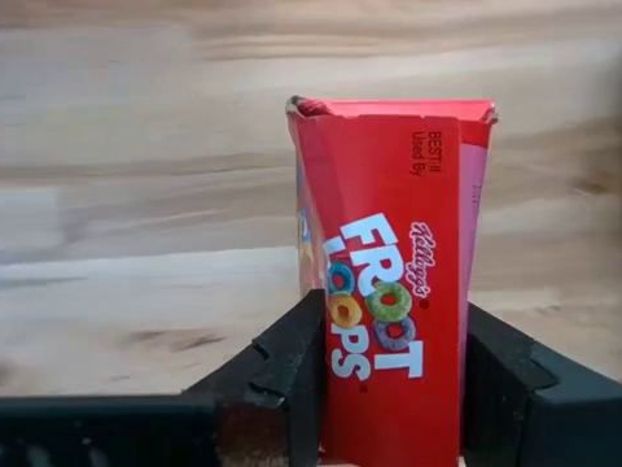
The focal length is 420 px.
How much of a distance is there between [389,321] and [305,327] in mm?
18

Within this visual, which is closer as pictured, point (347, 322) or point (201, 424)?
point (201, 424)

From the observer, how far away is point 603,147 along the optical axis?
0.702 ft

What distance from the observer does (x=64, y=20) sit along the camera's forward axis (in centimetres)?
24.7

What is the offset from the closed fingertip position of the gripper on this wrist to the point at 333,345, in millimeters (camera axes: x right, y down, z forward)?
(-15, 2, -32)

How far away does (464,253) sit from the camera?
7.0 centimetres

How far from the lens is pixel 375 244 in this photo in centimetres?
7.2

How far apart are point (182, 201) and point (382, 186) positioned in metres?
0.195

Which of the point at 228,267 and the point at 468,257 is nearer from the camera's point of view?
the point at 468,257

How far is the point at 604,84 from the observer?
0.212 m

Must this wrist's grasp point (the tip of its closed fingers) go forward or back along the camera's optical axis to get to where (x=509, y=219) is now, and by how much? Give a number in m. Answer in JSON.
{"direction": "forward", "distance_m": 0.115}

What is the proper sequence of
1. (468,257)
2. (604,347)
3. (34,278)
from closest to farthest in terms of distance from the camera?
(468,257)
(604,347)
(34,278)

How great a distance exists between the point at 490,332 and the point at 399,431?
24mm

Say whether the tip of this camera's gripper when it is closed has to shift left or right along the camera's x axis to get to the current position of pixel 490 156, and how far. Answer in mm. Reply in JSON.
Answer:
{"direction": "right", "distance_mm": 79}

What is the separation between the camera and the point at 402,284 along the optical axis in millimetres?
71

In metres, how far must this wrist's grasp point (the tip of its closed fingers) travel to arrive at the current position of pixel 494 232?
0.144

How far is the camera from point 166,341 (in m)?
0.253

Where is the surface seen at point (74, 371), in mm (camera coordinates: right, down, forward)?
(-141, 83, 262)

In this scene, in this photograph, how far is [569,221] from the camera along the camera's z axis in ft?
0.718

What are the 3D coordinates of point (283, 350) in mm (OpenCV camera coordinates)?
(-5, 20, 72)

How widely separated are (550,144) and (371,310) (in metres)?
0.197

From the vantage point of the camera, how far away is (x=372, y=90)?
228mm

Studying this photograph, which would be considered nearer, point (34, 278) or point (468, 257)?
point (468, 257)

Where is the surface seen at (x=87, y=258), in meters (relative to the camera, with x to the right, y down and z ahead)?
(-0.130, 0.015, 0.256)

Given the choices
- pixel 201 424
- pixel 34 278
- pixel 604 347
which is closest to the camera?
pixel 201 424

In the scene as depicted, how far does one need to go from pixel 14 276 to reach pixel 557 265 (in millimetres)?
314

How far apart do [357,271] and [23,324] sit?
266mm
